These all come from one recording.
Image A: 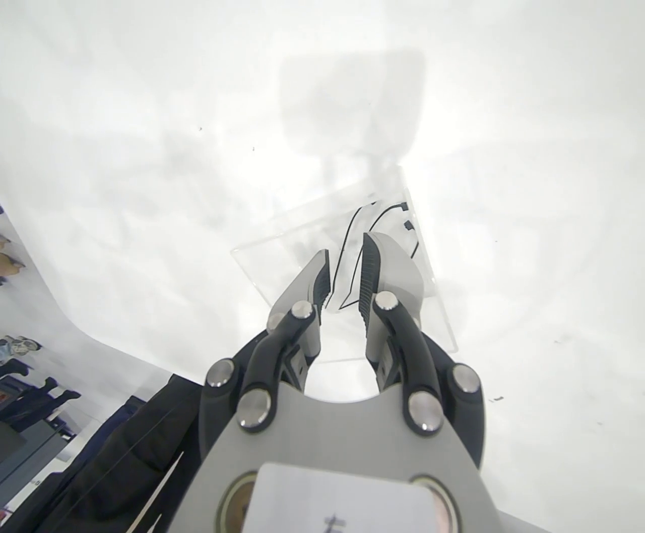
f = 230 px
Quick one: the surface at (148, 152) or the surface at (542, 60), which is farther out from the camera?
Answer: The surface at (148, 152).
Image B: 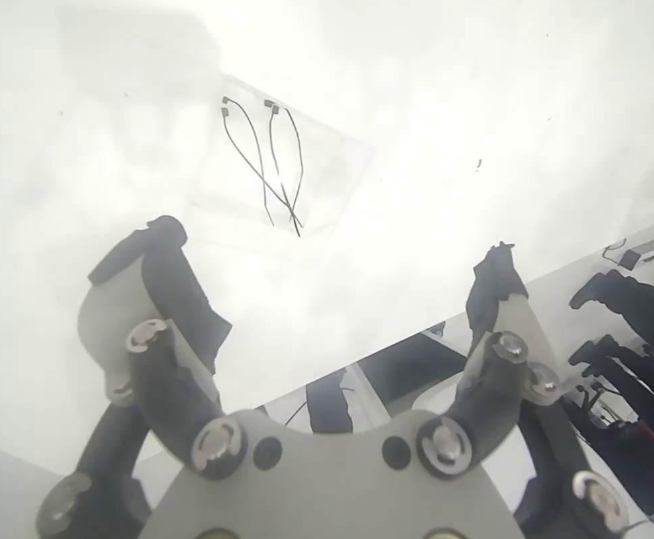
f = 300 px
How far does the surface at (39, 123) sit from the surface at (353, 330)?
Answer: 0.299 m.
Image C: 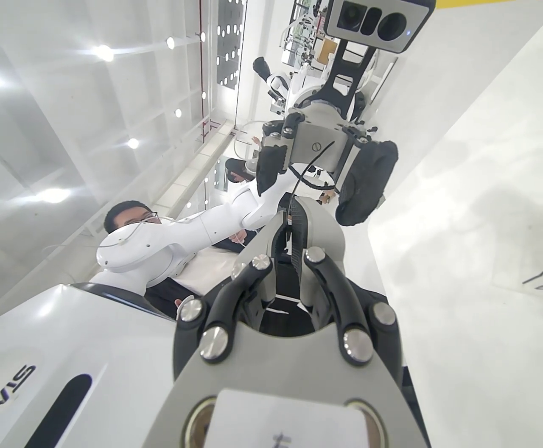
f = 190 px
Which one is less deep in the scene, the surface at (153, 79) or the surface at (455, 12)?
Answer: The surface at (455, 12).
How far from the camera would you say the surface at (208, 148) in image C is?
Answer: 6.248 m.
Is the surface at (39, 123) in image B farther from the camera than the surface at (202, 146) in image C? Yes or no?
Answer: No.
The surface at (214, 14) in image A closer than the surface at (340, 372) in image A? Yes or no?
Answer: Yes.
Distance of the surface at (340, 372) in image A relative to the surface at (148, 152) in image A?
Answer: 0.232 m.
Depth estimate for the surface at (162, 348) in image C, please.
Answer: 0.290 m.
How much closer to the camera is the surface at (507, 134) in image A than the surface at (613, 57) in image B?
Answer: 0.134 m.
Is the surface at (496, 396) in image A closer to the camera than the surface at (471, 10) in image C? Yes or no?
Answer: Yes.
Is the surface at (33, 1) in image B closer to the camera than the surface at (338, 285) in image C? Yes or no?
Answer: No.
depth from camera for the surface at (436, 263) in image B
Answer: 0.324 m.
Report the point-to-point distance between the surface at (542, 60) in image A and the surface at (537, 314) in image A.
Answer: 0.136 m.
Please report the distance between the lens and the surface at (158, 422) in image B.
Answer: 0.071 m.
